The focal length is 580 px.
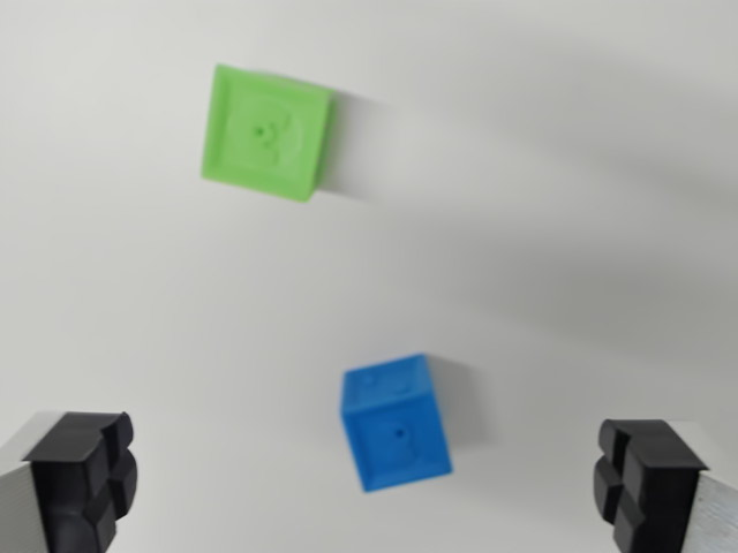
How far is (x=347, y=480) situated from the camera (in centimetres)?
39.3

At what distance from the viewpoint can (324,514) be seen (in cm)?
40.0

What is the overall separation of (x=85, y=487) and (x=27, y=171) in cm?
31.1

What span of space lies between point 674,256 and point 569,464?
0.493 feet

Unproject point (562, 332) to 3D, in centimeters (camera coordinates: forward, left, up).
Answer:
(36.5, -11.5, -3.4)

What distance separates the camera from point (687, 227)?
34.7 centimetres

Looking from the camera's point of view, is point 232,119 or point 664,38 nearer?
point 232,119

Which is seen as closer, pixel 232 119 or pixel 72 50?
pixel 232 119

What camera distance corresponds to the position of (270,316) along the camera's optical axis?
1.191 feet

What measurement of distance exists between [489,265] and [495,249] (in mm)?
10

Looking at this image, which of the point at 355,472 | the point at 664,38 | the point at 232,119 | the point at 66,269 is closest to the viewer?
the point at 232,119

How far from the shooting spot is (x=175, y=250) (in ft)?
1.156

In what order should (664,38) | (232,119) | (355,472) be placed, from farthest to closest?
(355,472), (664,38), (232,119)

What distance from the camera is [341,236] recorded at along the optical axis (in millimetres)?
350

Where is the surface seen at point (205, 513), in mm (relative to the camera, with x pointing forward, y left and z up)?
(400, 117, -160)

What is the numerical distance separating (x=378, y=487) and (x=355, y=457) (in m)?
0.022

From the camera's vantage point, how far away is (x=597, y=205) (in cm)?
34.4

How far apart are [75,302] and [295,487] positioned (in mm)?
185

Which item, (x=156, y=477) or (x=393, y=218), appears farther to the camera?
(x=156, y=477)

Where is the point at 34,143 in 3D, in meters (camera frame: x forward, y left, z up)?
(0.337, 0.197, 0.077)

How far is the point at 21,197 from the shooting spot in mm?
345

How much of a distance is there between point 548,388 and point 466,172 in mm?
149

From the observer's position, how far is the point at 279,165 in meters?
0.292
